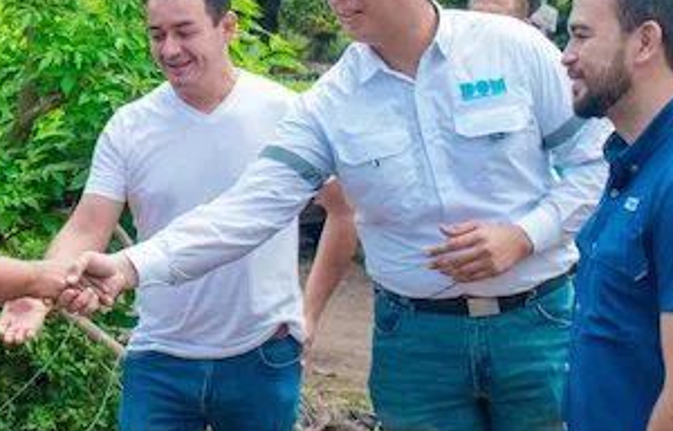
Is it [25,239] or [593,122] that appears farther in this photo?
[25,239]

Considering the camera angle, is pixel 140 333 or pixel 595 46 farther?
pixel 140 333

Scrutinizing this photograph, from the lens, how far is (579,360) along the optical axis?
316cm

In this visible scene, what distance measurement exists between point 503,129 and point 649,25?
104cm

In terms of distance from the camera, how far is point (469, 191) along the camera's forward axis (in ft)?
13.7

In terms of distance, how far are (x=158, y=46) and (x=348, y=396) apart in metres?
5.02

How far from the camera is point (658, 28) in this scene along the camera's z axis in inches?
124

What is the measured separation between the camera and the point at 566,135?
426 cm

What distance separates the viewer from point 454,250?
13.0 ft

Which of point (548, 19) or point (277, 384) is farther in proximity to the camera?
point (548, 19)

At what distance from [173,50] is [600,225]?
6.08ft

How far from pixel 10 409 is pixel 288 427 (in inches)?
91.6

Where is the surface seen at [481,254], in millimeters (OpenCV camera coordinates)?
(345, 94, 3964)

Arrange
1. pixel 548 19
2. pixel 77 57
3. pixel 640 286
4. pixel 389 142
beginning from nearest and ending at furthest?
pixel 640 286 < pixel 389 142 < pixel 77 57 < pixel 548 19

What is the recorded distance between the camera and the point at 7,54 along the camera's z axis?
7631mm

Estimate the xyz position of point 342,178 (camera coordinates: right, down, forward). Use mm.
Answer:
(14, -97, 4300)

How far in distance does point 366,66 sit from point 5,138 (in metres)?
3.57

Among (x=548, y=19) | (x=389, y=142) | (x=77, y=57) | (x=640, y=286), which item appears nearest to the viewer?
(x=640, y=286)

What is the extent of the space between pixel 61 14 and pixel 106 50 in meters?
0.38

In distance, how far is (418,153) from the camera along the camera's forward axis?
13.8 feet

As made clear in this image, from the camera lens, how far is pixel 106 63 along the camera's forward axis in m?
7.20

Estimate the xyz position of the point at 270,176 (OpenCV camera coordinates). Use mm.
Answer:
(-176, -104, 4341)

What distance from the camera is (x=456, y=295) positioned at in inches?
165
